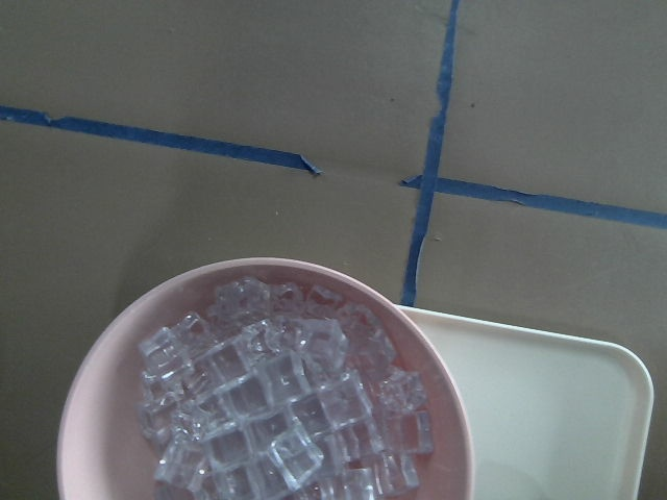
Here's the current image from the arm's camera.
- Check whether the distance from the camera to point [393, 325] exceeds 20 centimeters.
(1) No
(2) Yes
- (2)
- How far away from the viewer does point [145, 123] sit?
(1) 33.9 centimeters
(2) 22.2 centimeters
- (1)
- Tell me the distance from the viewpoint to point [541, 240].
(1) 33.1 centimeters
(2) 67.6 centimeters
(3) 7.9 centimeters
(4) 16.2 centimeters
- (1)
- Estimate the distance from the camera to point [405, 272].
(1) 33.3 centimeters
(2) 60.1 centimeters
(3) 18.5 centimeters
- (1)
- camera to point [401, 429] distance pls
(1) 41.1 centimeters
(2) 12.0 centimeters
(3) 27.3 centimeters
(4) 18.1 centimeters
- (3)
- What's the camera depth reading for point [351, 318]?
(1) 27.3 centimeters
(2) 92.9 centimeters
(3) 50.3 centimeters
- (1)
- How far off is point [363, 141] from whoever took this picture?
(1) 49.0 centimeters
(2) 33.5 centimeters
- (2)
- Based on this photo, what's the distance between point [541, 240] and point [351, 318]?
(1) 32.9 centimeters
(2) 22.3 centimeters
(3) 15.2 centimeters
- (3)
